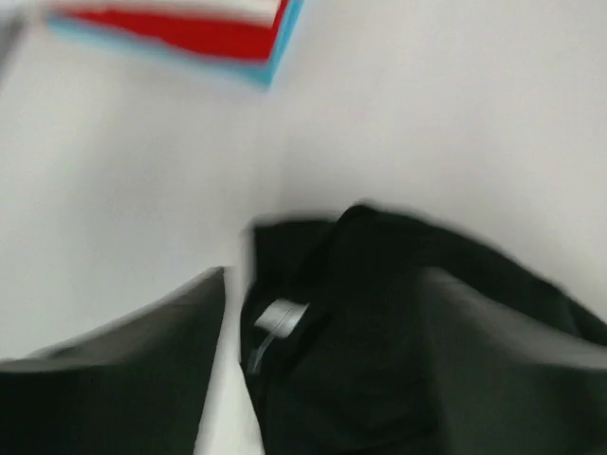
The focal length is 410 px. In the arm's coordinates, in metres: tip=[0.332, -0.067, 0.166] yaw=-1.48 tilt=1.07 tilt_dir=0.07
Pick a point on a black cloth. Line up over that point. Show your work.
Black cloth: at (341, 381)
Where the gripper would land: (319, 293)
Offset right in the image ≈ 0.014 m
Offset up in the image ≈ -0.056 m
Image right, in the arm's axes = (cos(yaw), sin(yaw)) = (cos(-1.48), sin(-1.48)) = (0.091, -0.996)
Image up, in the arm's axes = (-sin(yaw), cos(yaw)) = (0.996, 0.091)
Move = offset right · image right + offset up · image up = 0.014 · (0.091, -0.996) + (-0.056) · (0.996, 0.091) = (-0.055, -0.019) m
Target = tip + move = (0.332, -0.067) + (-0.055, -0.019) = (0.277, -0.086) m
Length of the move = √((-0.055)² + (-0.019)²) = 0.058 m
Lined up to begin with (within 0.02 m)? 0.058 ≥ 0.02, so no
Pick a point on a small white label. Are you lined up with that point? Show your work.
Small white label: at (283, 315)
Where the gripper would land: (319, 293)
Offset right in the image ≈ -0.023 m
Offset up in the image ≈ -0.014 m
Image right, in the arm's axes = (cos(yaw), sin(yaw)) = (cos(-1.48), sin(-1.48)) = (0.091, -0.996)
Image up, in the arm's axes = (-sin(yaw), cos(yaw)) = (0.996, 0.091)
Move = offset right · image right + offset up · image up = -0.023 · (0.091, -0.996) + (-0.014) · (0.996, 0.091) = (-0.016, 0.022) m
Target = tip + move = (0.332, -0.067) + (-0.016, 0.022) = (0.316, -0.045) m
Length of the move = √((-0.016)² + 0.022²) = 0.027 m
Lined up (within 0.02 m)? 0.027 ≥ 0.02, so no
